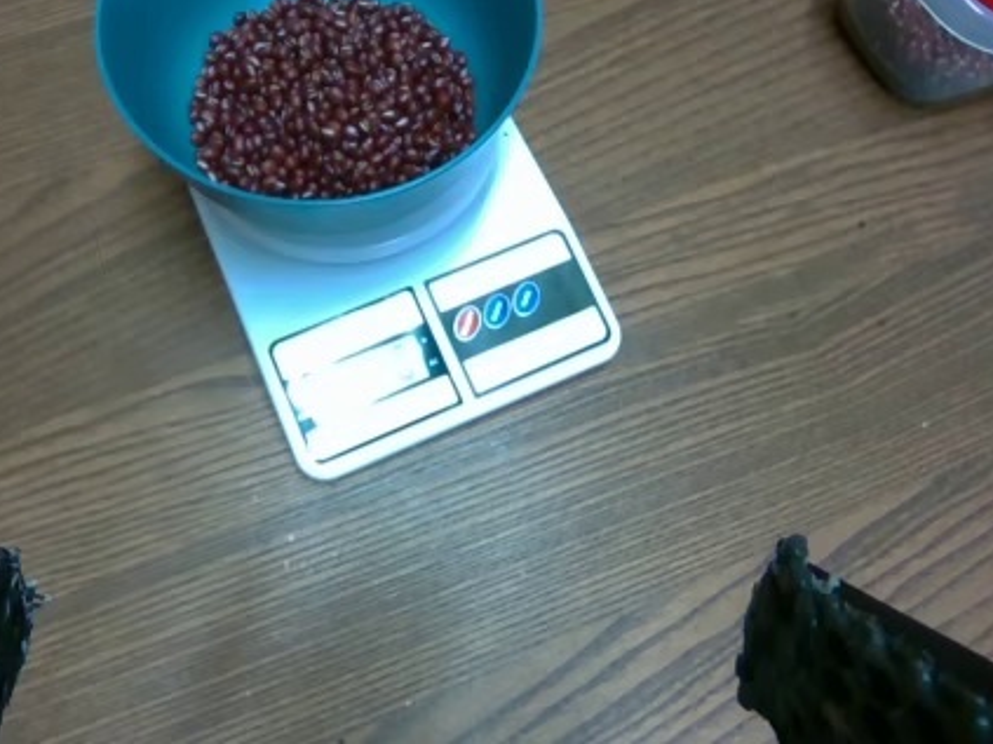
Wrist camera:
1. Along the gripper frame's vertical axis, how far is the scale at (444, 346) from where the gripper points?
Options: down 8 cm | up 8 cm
down 8 cm
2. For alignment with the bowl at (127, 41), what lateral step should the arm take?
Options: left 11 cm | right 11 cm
left 11 cm
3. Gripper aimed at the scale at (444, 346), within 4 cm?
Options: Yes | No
No
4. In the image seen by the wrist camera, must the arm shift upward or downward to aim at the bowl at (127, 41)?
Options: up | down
up
